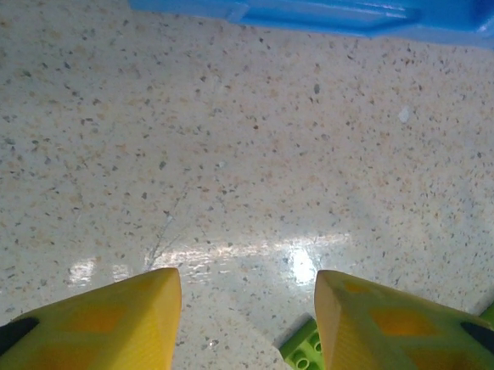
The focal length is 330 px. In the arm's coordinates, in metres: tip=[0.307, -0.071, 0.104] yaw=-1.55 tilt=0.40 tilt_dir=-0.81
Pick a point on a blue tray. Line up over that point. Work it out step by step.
Blue tray: at (441, 2)
Going straight down, the gripper lands at: (196, 195)
Offset right in the picture ≈ 0.093 m
Offset up in the picture ≈ 0.090 m
Picture right, in the arm's axes = (cos(yaw), sin(yaw)) = (cos(-1.55), sin(-1.55)) = (0.021, -1.000)
Picture up, in the arm's axes = (-sin(yaw), cos(yaw)) = (1.000, 0.021)
Move = offset right × picture right + offset up × picture up = 0.093 × (0.021, -1.000) + 0.090 × (1.000, 0.021) = (0.092, -0.091) m
Goal = tip + move = (0.307, -0.071) + (0.092, -0.091) = (0.399, -0.162) m
Distance to move = √(0.092² + (-0.091)²) = 0.129 m
Lined up before moving (within 0.02 m)? 0.129 ≥ 0.02, so no
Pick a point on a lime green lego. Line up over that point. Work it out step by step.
Lime green lego: at (302, 350)
Going straight down, the gripper lands at: (196, 195)
Offset right in the picture ≈ 0.065 m
Offset up in the picture ≈ -0.110 m
Picture right, in the arm's axes = (cos(yaw), sin(yaw)) = (cos(-1.55), sin(-1.55)) = (0.021, -1.000)
Picture up, in the arm's axes = (-sin(yaw), cos(yaw)) = (1.000, 0.021)
Move = offset right × picture right + offset up × picture up = 0.065 × (0.021, -1.000) + (-0.110) × (1.000, 0.021) = (-0.109, -0.067) m
Goal = tip + move = (0.307, -0.071) + (-0.109, -0.067) = (0.198, -0.138) m
Distance to move = √((-0.109)² + (-0.067)²) = 0.128 m
Lined up before moving (within 0.02 m)? 0.128 ≥ 0.02, so no
